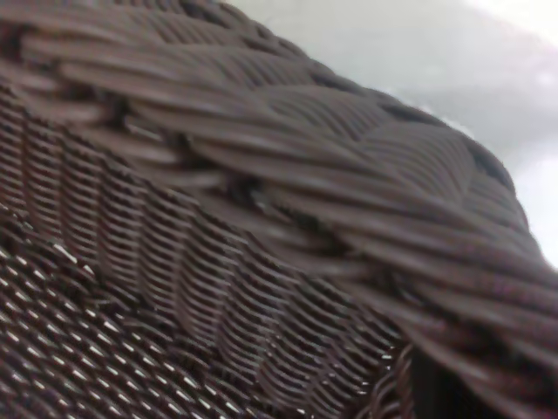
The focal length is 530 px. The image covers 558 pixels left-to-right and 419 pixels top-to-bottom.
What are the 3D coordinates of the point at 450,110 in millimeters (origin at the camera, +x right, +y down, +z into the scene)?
(57, -33, 172)

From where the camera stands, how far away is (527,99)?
16.2 centimetres

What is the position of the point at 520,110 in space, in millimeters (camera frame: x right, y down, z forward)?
(75, -32, 163)

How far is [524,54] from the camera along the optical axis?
15.8cm

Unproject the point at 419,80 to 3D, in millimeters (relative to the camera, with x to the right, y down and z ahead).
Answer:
(47, -43, 173)

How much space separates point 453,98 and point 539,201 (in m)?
0.042

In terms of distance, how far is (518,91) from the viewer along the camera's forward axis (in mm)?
162

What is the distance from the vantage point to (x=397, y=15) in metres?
0.170

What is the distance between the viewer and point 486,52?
162 millimetres

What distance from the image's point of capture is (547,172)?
0.166 m

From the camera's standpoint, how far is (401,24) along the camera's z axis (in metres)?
0.171

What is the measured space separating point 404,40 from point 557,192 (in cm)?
6.8

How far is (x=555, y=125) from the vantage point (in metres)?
0.161

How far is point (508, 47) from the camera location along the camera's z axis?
0.523 feet
